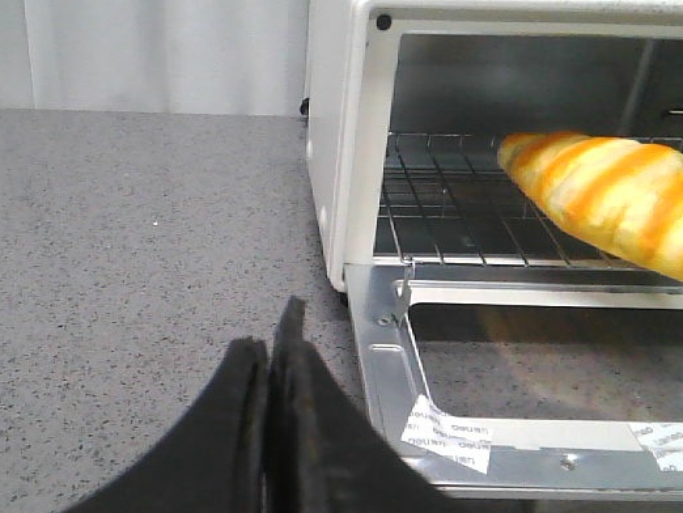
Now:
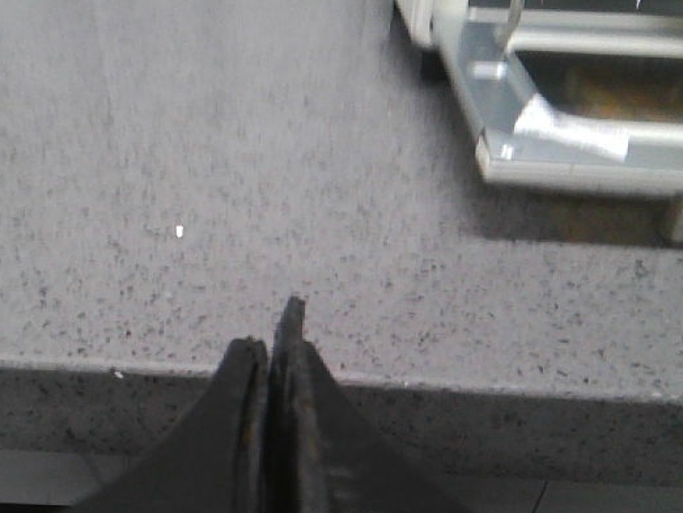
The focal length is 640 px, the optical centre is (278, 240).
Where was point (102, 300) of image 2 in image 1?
out of view
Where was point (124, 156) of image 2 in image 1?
[78, 437]
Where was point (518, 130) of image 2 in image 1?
[406, 437]
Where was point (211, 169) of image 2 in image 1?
hidden
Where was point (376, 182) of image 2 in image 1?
hidden
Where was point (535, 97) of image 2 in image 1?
[422, 395]
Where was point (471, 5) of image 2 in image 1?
[375, 256]
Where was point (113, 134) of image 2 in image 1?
[68, 405]
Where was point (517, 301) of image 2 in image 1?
out of view
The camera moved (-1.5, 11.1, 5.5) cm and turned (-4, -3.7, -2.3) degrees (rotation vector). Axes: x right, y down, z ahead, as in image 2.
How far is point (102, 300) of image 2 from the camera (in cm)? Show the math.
Same point in image 1: out of view, so can't triangulate
Depth ≈ 20.5 cm
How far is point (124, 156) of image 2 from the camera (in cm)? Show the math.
Same point in image 1: (78, 437)
Lens distortion: small
Corrected for the turn = (78, 437) rotated by (4, 3.7, 2.3) degrees = (119, 379)
Disparity in y = 379 - 156 = 223 px
Pixels from centre = 379 - 240 = 139 px
Depth = (focal length * move down - pixels from centre * move ahead) / disparity = (640 * 11.1 - 139 * 5.5) / 223 = (7104 - 764.5) / 223 = 6339.5 / 223 = 28.4 cm
